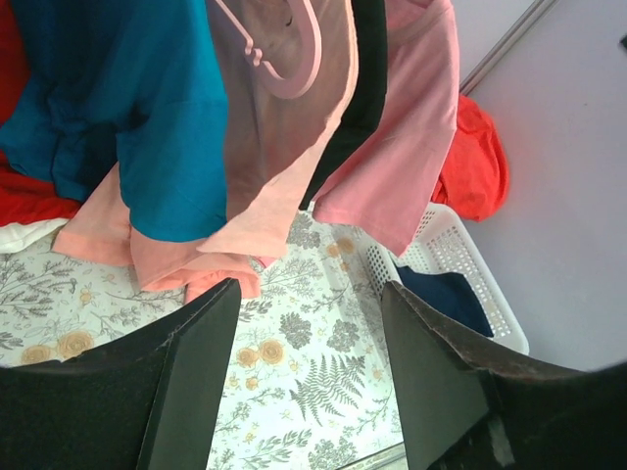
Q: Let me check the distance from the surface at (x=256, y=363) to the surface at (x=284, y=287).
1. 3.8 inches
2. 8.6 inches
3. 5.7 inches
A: 3. 5.7 inches
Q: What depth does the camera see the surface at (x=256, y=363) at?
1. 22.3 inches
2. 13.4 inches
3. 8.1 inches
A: 1. 22.3 inches
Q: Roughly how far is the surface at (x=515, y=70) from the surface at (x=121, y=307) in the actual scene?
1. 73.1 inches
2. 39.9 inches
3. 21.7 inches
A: 2. 39.9 inches
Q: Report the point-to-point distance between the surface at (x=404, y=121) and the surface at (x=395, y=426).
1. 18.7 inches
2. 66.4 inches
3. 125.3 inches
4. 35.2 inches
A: 1. 18.7 inches
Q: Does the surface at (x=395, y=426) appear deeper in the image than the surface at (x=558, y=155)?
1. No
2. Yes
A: 1. No
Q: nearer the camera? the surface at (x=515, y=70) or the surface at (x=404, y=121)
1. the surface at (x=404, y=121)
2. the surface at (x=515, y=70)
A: 1. the surface at (x=404, y=121)
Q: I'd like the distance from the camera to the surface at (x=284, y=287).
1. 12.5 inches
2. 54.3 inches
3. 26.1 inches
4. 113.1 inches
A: 3. 26.1 inches
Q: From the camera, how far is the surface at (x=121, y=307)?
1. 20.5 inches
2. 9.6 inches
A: 1. 20.5 inches
